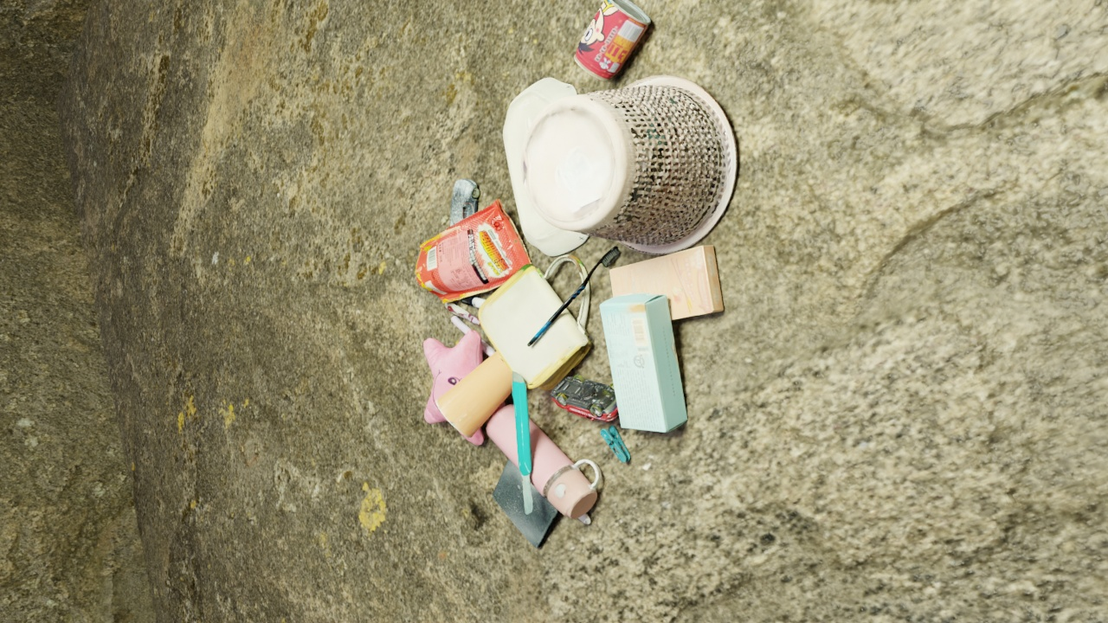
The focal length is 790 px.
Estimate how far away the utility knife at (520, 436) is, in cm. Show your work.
Edge pixels: (518, 373), (528, 514)
Physical size across the view ≈ 20.2 cm
Size in pixels = √((528 − 518)² + (514 − 373)²) = 141 px
Distance from the camera = focal length × physical size ÷ size in pixels = 790 × 20.2 ÷ 141 = 113.2 cm
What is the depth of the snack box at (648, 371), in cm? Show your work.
Edge pixels: (632, 294), (655, 432)
Physical size across the view ≈ 18.0 cm
Size in pixels = √((655 − 632)² + (432 − 294)²) = 140 px
Distance from the camera = focal length × physical size ÷ size in pixels = 790 × 18.0 ÷ 140 = 101.6 cm
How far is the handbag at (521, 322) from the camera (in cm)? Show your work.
Edge pixels: (499, 287), (566, 375)
Physical size across the view ≈ 16.2 cm
Size in pixels = √((566 − 499)² + (375 − 287)²) = 111 px
Distance from the camera = focal length × physical size ÷ size in pixels = 790 × 16.2 ÷ 111 = 115.3 cm
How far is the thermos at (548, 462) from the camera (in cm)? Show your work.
Edge pixels: (486, 424), (596, 501)
Physical size across the view ≈ 19.8 cm
Size in pixels = √((596 − 486)² + (501 − 424)²) = 134 px
Distance from the camera = focal length × physical size ÷ size in pixels = 790 × 19.8 ÷ 134 = 116.7 cm
